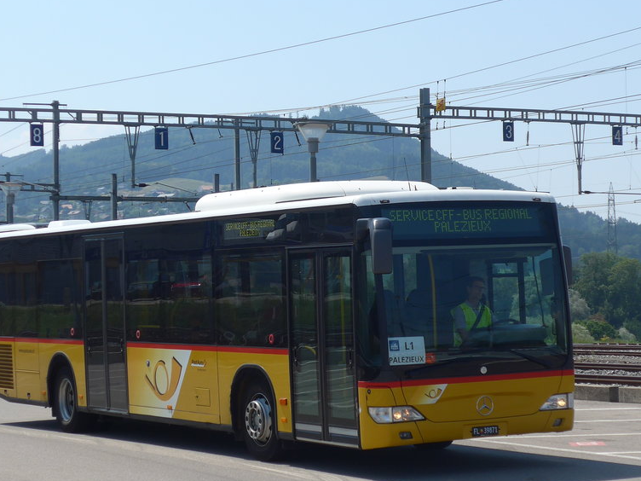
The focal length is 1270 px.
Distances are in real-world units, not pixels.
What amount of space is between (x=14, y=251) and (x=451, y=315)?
9.01 m

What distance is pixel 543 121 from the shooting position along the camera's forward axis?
1728 inches

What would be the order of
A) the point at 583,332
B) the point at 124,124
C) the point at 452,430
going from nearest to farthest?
the point at 452,430, the point at 124,124, the point at 583,332

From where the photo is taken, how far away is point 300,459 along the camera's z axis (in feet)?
45.3

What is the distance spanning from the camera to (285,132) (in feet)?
145

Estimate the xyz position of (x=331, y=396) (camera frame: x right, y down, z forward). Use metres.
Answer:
(0.10, 1.52, 12.45)

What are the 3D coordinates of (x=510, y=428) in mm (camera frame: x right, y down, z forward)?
(1844, 1828, 12383)

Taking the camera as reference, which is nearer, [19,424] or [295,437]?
[295,437]

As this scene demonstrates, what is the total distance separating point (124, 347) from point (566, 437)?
562 centimetres

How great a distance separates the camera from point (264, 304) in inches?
530

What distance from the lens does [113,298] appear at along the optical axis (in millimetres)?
16373

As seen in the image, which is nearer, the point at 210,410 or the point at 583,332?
the point at 210,410

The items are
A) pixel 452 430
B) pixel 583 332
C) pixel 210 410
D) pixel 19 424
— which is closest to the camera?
pixel 452 430

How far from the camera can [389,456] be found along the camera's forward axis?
14.1 meters

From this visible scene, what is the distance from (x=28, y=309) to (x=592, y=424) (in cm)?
821

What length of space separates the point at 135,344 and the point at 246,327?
2679 millimetres

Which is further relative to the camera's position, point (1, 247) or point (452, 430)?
point (1, 247)

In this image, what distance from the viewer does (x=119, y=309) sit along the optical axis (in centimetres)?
1623

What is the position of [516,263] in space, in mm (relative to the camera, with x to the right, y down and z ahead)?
(1954, 233, 12675)

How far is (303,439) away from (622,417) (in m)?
6.83

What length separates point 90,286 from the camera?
16.9 m

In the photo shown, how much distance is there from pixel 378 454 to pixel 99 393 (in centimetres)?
429

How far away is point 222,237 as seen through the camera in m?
14.3
